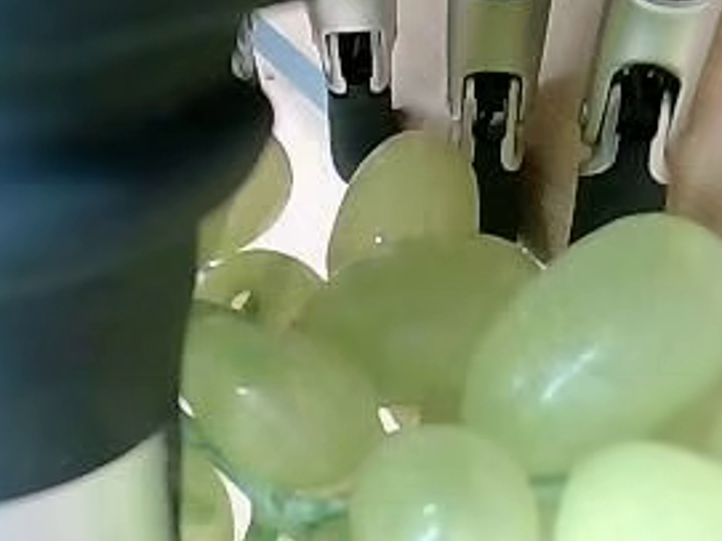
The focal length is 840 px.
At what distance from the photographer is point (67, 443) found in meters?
0.060

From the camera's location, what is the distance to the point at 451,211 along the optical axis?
5.19 inches

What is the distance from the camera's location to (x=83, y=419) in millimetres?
60

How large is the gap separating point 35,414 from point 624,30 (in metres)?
0.095

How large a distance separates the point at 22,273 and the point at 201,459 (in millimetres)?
55

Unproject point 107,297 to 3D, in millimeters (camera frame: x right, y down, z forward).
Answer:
(-17, 2, 57)

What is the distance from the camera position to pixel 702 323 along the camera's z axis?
0.302ft

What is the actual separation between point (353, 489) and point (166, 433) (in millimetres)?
37

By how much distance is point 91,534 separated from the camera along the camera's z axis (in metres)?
0.064

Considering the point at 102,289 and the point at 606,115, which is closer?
the point at 102,289

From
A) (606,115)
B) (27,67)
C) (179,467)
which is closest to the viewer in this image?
(27,67)

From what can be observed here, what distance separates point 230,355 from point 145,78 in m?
0.054

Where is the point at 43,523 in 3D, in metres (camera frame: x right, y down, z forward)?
(-0.023, 0.019, 0.061)

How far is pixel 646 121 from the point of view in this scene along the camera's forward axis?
114 mm

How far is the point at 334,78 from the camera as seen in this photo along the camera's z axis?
0.148 m

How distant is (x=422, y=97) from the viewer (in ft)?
0.530

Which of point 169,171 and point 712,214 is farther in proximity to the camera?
point 712,214

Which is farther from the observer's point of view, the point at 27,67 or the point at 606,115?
the point at 606,115

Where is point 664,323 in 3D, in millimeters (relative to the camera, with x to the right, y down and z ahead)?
(33, 6, 91)

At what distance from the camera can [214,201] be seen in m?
0.058

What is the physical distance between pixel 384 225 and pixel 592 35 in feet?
0.135

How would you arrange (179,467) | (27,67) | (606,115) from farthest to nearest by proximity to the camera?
(606,115) > (179,467) > (27,67)
